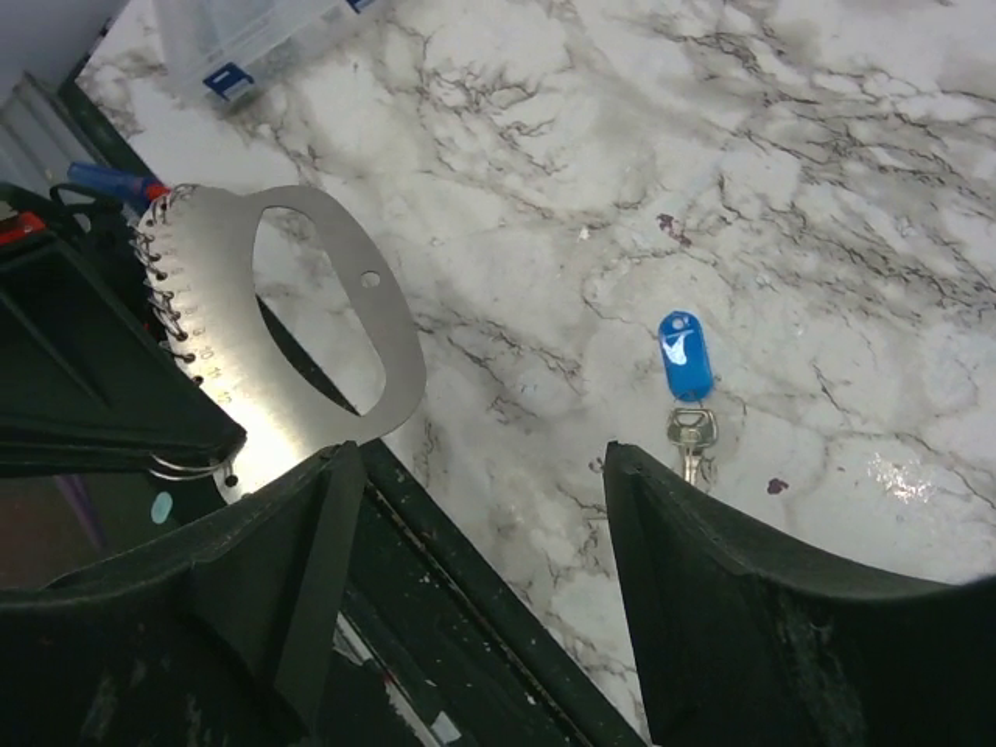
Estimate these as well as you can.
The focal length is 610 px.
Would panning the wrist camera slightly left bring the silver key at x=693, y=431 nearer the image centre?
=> No
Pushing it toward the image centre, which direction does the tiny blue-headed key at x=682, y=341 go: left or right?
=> Left
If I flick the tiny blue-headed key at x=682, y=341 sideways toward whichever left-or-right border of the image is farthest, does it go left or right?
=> Left
